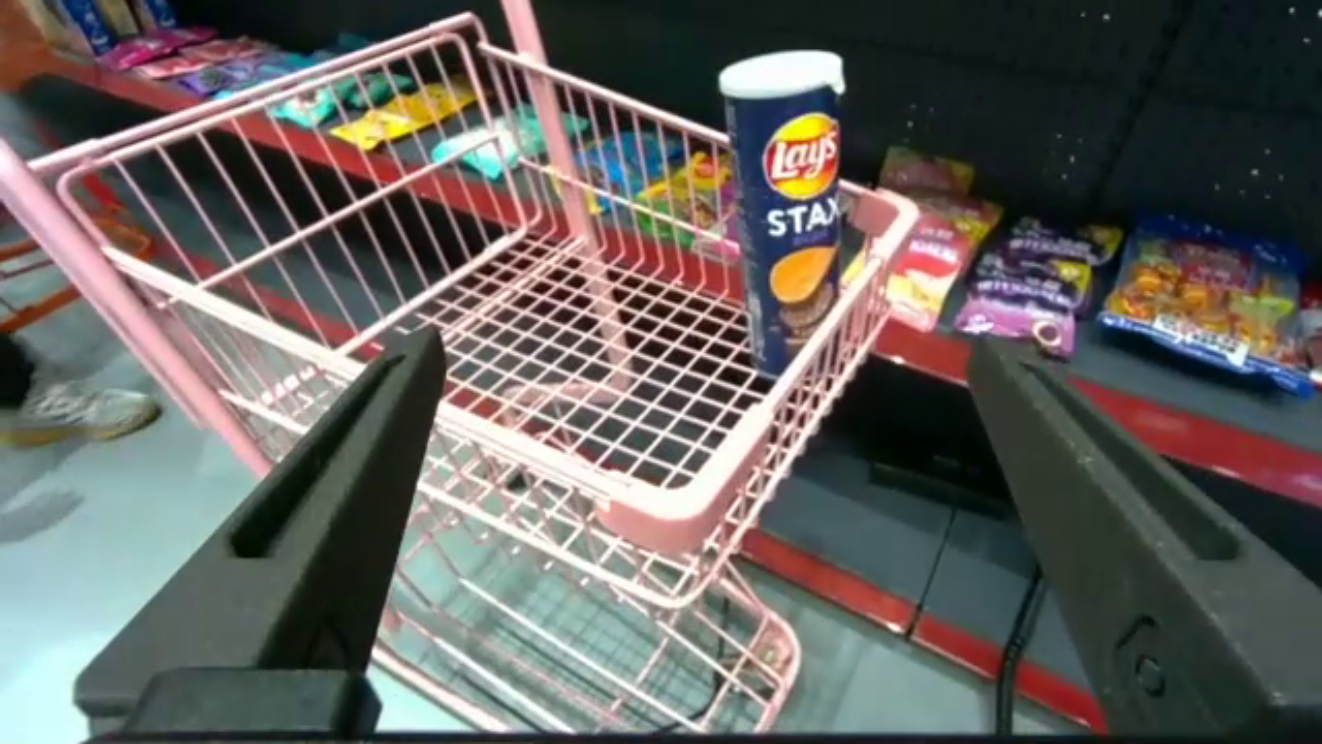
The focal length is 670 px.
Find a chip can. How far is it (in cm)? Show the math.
Position in the image: (788, 207)
Edge pixels: (738, 219), (838, 207)
Span in the image = sqrt((838 - 738)^2 + (219 - 207)^2) = 101 px
Physical span ≈ 6.1 cm
Distance from the camera = focal length * physical span / span in the image = 670 * 6.1 / 101 = 40.5 cm
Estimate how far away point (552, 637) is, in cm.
96.1
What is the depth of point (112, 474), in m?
1.358
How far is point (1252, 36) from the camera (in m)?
0.654
